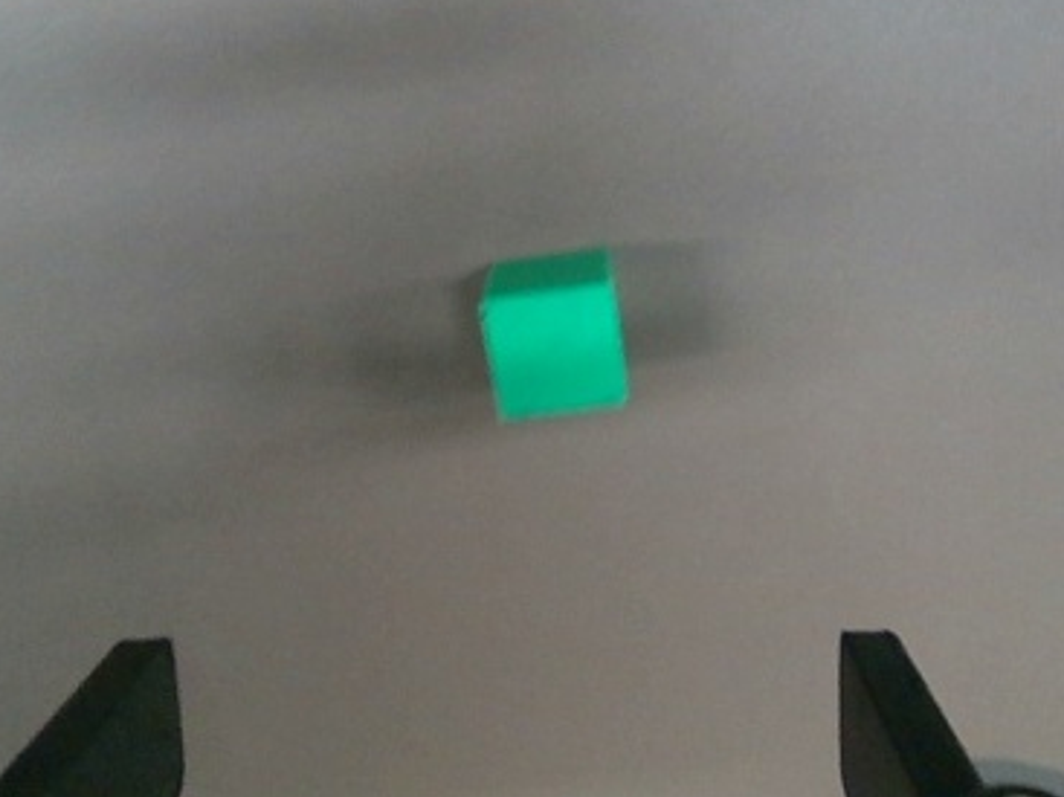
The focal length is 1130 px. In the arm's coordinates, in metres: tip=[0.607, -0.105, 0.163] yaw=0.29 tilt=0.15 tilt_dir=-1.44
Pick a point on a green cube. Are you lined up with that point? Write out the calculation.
Green cube: at (549, 305)
Where the gripper would land: (550, 332)
Offset right in the image ≈ 0.000 m
Offset up in the image ≈ 0.007 m
Image right, in the arm's axes = (cos(yaw), sin(yaw)) = (cos(0.29), sin(0.29)) = (0.958, 0.286)
Image up, in the arm's axes = (-sin(yaw), cos(yaw)) = (-0.286, 0.958)
Move = offset right × image right + offset up × image up = 0.000 × (0.958, 0.286) + 0.007 × (-0.286, 0.958) = (-0.002, 0.007) m
Target = tip + move = (0.607, -0.105) + (-0.002, 0.007) = (0.605, -0.098) m
Length of the move = √((-0.002)² + 0.007²) = 0.007 m
Lined up (within 0.02 m)? 0.007 < 0.02, so yes
